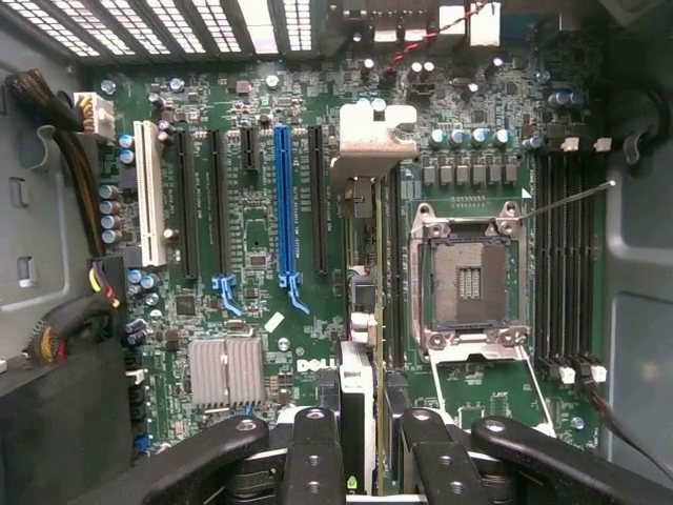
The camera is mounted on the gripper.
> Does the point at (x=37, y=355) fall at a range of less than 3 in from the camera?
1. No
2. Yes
1.
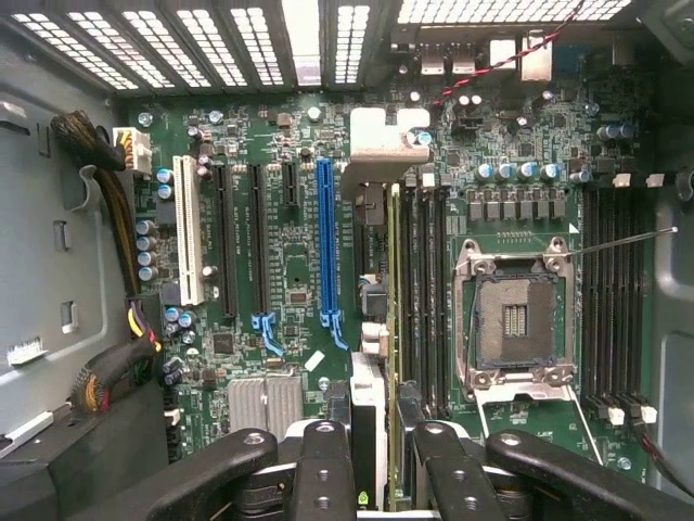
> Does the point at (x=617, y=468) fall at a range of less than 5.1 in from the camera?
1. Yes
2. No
2.
